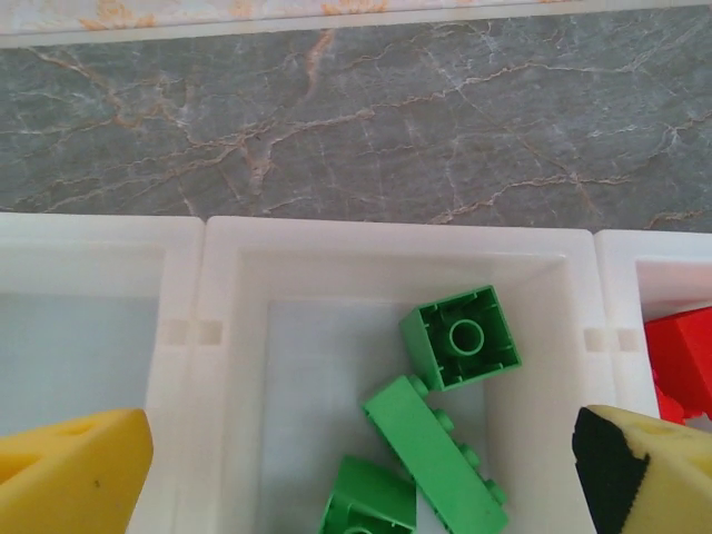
Suppose you tipped the photo onto its side so its top edge faced right. Which of the green lego @ column 458, row 338 or the green brick @ column 372, row 501 would sit nearer the right edge? Answer in JSON. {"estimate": "the green lego"}
A scan reads the image's pixels row by row starting from the top. Which does it reach first, the green brick @ column 372, row 501 or the green lego @ column 458, row 338? Answer in JSON. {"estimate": "the green lego"}
